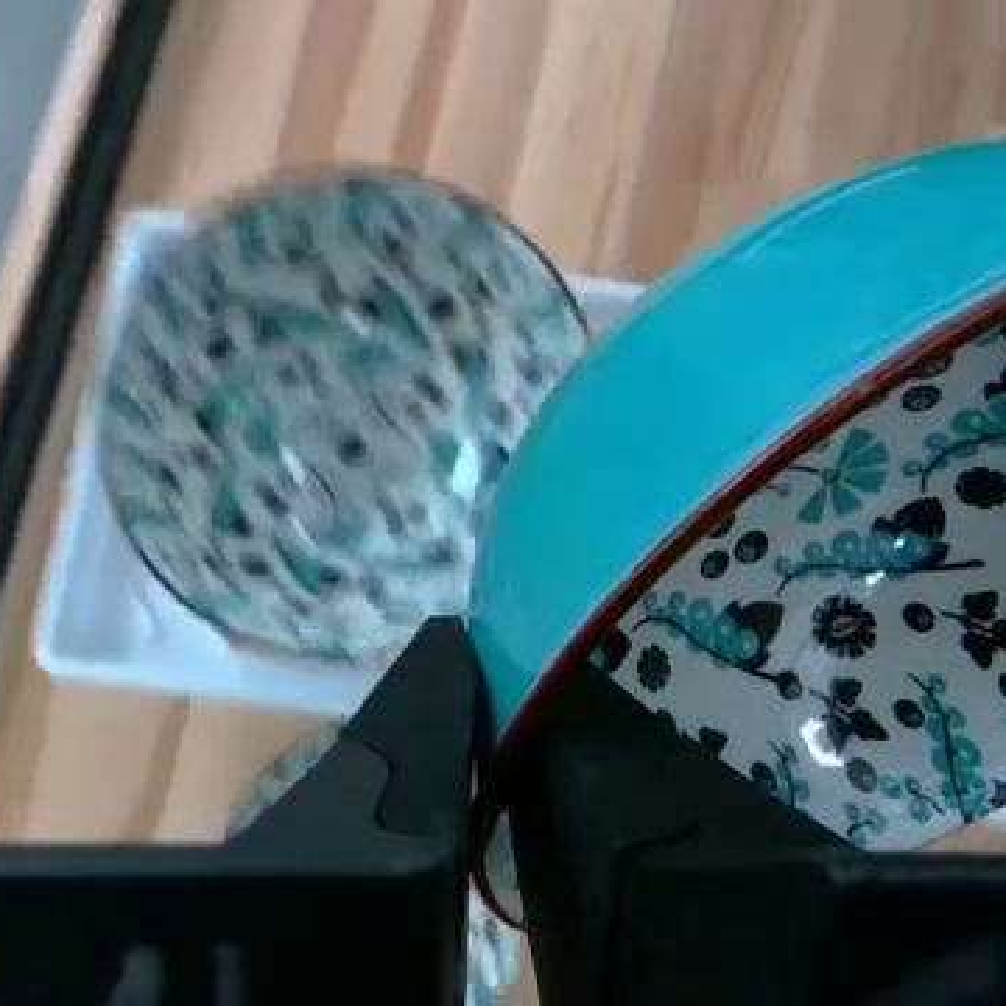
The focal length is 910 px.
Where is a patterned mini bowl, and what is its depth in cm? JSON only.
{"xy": [328, 420], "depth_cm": 25.8}
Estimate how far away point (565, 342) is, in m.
0.219
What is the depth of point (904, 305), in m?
0.070
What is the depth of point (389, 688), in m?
0.084
